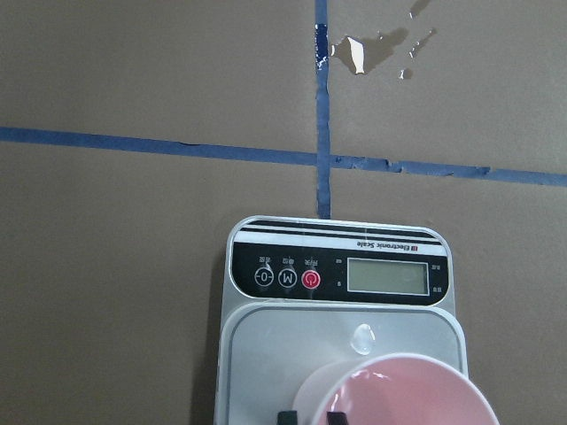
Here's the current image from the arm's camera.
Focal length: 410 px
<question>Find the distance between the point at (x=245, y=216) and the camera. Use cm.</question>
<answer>28.3</answer>
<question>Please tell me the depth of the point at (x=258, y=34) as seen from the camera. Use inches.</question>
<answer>12.5</answer>
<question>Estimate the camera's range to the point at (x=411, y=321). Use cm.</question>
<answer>24.7</answer>
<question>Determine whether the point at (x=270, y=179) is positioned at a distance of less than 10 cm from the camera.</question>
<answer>No</answer>
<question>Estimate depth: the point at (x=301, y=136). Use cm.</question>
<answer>30.3</answer>
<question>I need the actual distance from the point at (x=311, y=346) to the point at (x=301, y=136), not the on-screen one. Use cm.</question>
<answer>14.9</answer>
